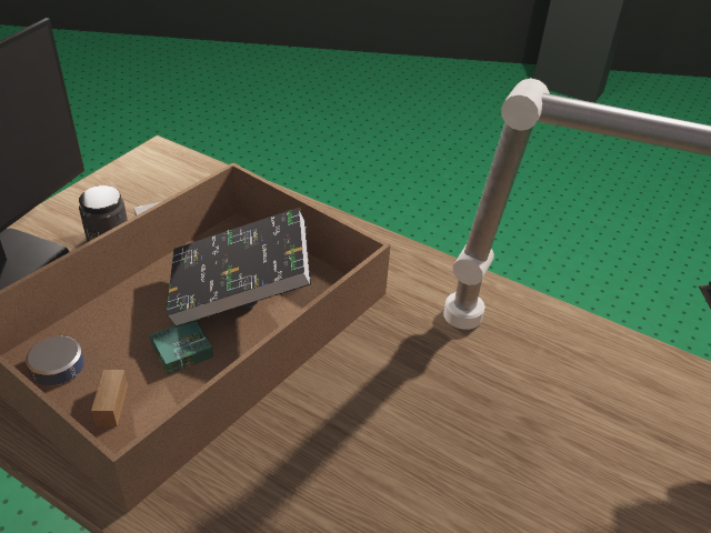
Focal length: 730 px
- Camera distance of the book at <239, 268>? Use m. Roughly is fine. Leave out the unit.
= 1.3
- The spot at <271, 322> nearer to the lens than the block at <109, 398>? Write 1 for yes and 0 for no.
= 0
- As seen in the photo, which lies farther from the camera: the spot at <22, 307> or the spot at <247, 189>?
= spot at <247, 189>
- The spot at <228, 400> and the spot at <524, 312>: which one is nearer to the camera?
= spot at <228, 400>
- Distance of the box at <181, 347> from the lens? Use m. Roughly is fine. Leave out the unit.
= 1.2
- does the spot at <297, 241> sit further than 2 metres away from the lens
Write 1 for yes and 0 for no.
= 0
